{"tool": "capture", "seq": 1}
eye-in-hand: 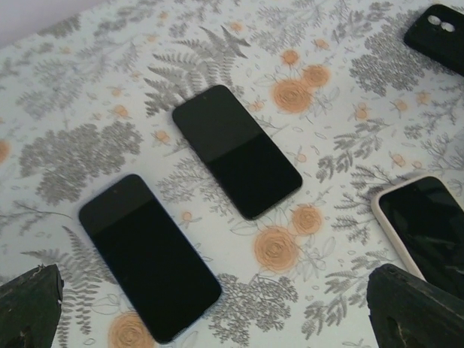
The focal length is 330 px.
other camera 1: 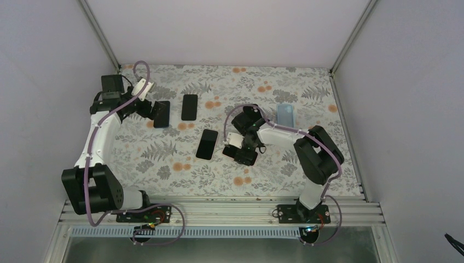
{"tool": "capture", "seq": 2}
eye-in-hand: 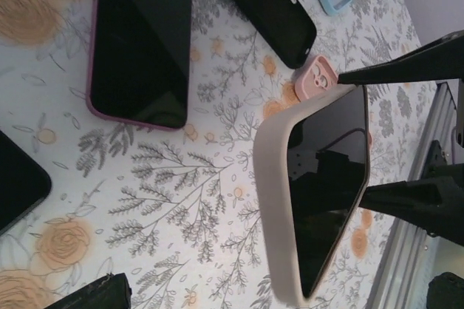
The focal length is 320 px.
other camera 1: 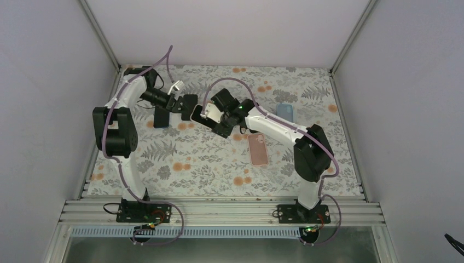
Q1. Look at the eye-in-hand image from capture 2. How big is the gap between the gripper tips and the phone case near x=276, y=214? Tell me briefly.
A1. 24 mm in a straight line.

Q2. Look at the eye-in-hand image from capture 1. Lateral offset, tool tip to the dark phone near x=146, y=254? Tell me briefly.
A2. Probably 59 mm left.

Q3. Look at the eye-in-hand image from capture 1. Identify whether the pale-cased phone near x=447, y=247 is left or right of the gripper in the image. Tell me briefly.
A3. My answer: right.

